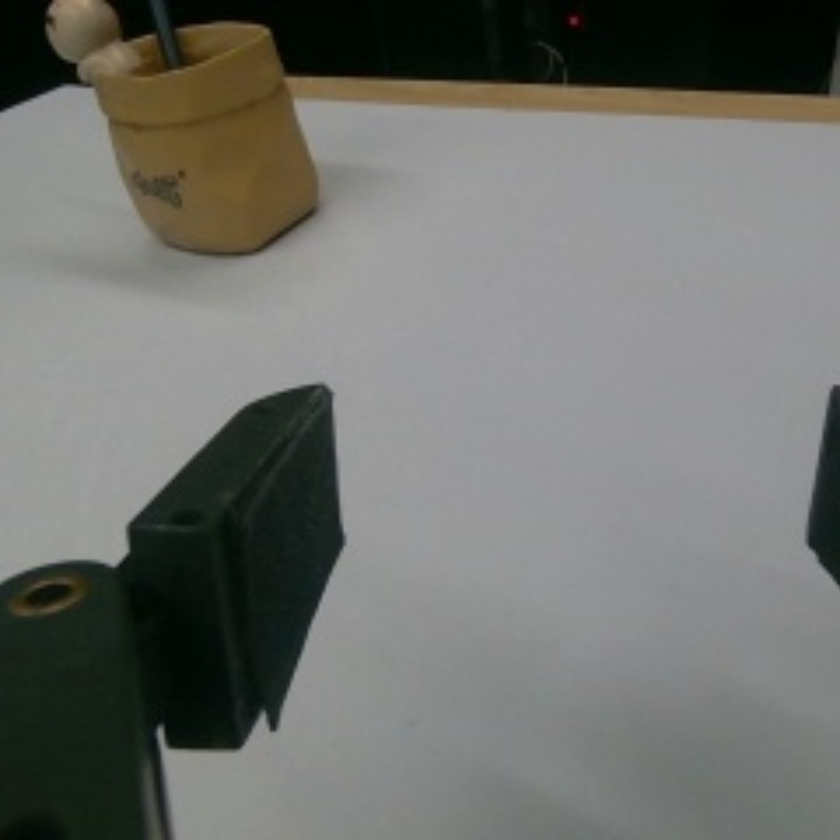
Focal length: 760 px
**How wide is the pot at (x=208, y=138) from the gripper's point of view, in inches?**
roughly 3.0in

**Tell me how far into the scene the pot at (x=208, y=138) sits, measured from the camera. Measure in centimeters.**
roughly 29.5cm

